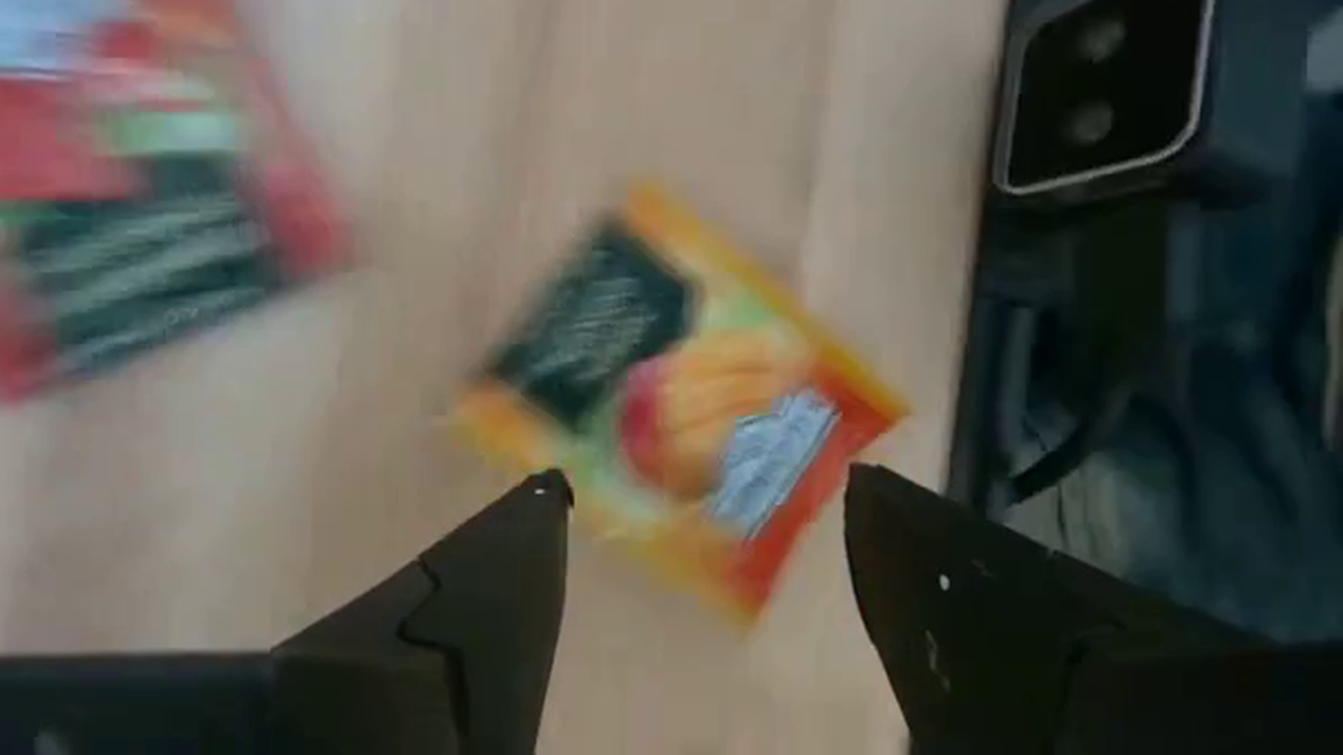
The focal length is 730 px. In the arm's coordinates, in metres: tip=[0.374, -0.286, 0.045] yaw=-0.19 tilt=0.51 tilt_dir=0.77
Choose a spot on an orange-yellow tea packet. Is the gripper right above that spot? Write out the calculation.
Orange-yellow tea packet: at (682, 398)
Where the gripper would land: (631, 467)
Offset right in the image ≈ 0.011 m
Offset up in the image ≈ 0.013 m
Image right, in the arm's axes = (cos(yaw), sin(yaw)) = (cos(-0.19), sin(-0.19)) = (0.982, -0.189)
Image up, in the arm's axes = (-sin(yaw), cos(yaw)) = (0.189, 0.982)
Move = offset right × image right + offset up × image up = 0.011 × (0.982, -0.189) + 0.013 × (0.189, 0.982) = (0.013, 0.011) m
Target = tip + move = (0.374, -0.286) + (0.013, 0.011) = (0.387, -0.275) m
Length of the move = √(0.013² + 0.011²) = 0.017 m
Lined up (within 0.02 m)? 0.017 < 0.02, so yes
